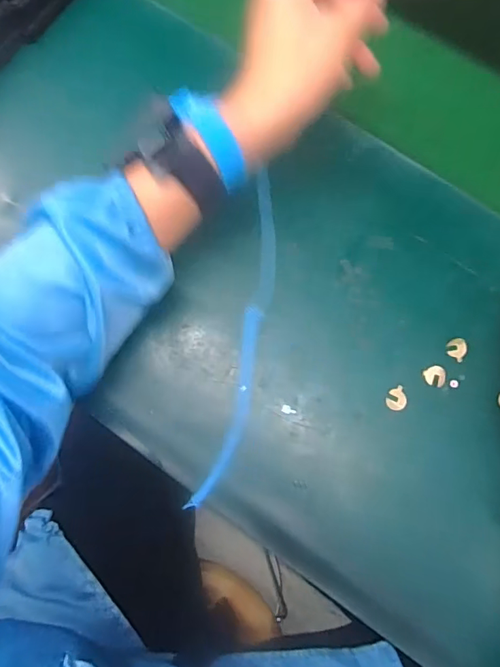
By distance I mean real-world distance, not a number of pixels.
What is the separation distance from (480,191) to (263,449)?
337 millimetres

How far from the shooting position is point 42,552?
19.24 inches

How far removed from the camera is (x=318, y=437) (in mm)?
404

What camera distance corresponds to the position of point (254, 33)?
328mm

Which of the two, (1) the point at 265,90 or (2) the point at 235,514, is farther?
(2) the point at 235,514

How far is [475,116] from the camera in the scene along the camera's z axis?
475 millimetres

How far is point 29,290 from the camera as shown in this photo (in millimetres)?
305

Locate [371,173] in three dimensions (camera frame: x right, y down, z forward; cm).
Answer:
(11.1, -14.7, 44.4)

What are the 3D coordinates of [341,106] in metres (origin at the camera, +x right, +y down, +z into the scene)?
(0.098, -0.243, 0.513)

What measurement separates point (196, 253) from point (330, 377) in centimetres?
15.8

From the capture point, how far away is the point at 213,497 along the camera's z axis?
0.382 m

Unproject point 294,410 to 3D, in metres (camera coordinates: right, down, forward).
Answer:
(0.037, 0.066, 0.406)

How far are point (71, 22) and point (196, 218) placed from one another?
0.915ft

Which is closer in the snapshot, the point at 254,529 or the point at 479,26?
the point at 254,529

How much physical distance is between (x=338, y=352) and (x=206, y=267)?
0.137 meters

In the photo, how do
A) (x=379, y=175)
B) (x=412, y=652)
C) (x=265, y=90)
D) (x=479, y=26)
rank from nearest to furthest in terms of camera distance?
(x=265, y=90)
(x=412, y=652)
(x=379, y=175)
(x=479, y=26)

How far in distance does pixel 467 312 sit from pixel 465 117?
0.204 m

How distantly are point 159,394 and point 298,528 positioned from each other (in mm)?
160

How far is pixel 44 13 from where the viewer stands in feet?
1.467

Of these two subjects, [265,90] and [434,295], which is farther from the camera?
[434,295]

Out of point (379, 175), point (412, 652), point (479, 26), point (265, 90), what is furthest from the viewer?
point (479, 26)

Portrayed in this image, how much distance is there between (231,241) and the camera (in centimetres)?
40.3

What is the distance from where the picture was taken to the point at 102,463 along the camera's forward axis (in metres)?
0.583
